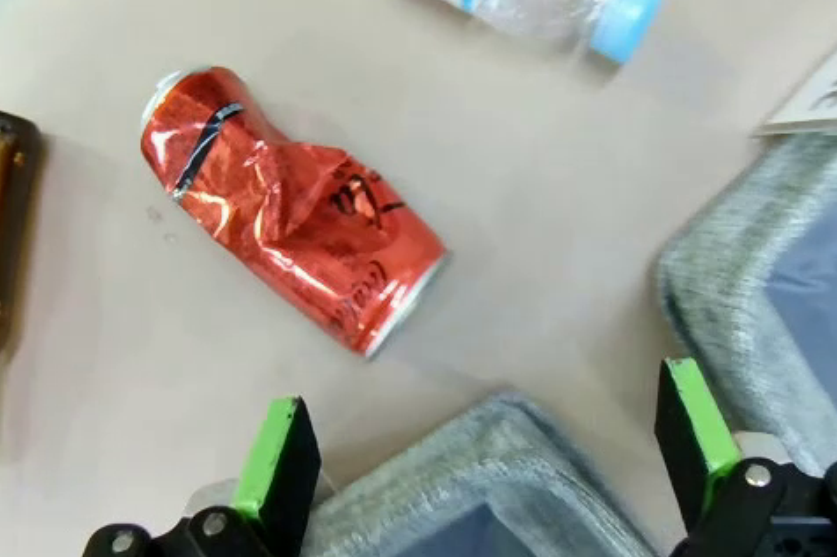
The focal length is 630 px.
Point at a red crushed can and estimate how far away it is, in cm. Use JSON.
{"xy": [289, 208], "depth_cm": 21.7}
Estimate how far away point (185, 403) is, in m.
0.260
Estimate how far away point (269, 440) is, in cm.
12.5
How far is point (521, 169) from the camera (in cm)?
25.1
